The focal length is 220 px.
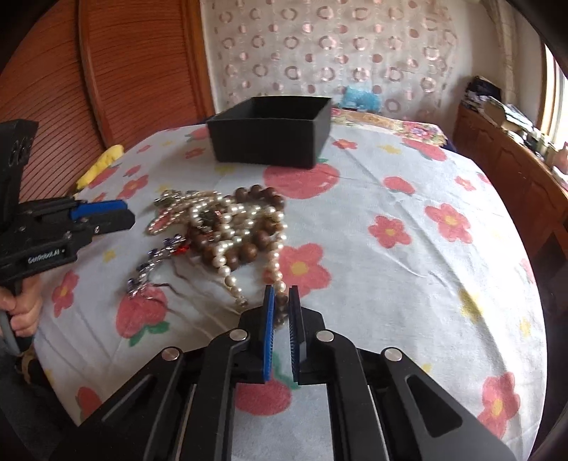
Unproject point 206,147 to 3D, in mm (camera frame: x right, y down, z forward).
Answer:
(-117, -140, 300)

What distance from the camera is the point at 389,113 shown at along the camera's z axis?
160.6 cm

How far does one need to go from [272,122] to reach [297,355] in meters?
0.204

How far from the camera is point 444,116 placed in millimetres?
1386

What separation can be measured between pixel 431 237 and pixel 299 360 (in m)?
0.153

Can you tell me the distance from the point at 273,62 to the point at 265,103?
1.936 metres

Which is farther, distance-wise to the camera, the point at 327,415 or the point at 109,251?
the point at 109,251

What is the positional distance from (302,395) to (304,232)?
0.114 m

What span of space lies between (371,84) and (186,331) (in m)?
2.192

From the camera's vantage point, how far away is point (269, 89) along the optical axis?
1788 millimetres

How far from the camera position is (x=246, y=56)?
1555 mm

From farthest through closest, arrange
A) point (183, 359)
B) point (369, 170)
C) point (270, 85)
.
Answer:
point (270, 85) > point (369, 170) > point (183, 359)

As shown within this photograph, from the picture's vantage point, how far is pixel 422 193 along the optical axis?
193mm

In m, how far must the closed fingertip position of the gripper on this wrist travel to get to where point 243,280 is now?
0.032

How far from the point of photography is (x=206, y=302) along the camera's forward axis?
0.432ft

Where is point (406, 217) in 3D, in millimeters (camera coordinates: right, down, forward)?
(109, -19, 171)

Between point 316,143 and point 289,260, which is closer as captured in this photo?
point 289,260

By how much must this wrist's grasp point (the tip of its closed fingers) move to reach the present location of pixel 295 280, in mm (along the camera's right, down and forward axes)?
(7, -10, 10)

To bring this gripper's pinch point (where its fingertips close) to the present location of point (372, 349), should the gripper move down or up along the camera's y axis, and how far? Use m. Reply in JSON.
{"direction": "down", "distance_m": 0.025}

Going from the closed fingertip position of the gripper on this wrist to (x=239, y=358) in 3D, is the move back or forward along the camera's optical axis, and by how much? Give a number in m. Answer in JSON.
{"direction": "back", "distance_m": 0.059}

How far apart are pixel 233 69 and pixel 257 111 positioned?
2.100 m

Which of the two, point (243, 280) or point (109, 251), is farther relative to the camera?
point (109, 251)

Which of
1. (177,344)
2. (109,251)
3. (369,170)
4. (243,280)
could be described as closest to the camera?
(177,344)

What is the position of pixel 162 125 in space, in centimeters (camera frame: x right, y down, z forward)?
(-64.9, -61.4, 92.9)

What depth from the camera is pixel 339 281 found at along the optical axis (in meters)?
0.137

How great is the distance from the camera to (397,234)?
0.158 meters

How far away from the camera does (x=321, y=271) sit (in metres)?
0.143
